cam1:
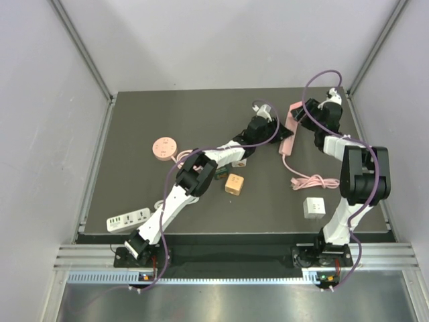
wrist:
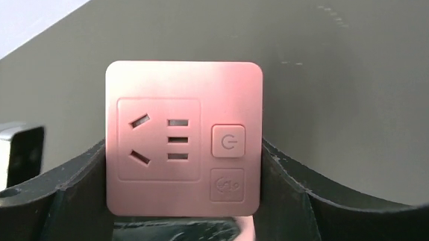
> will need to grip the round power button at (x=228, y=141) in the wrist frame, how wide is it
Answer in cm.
1.2 cm
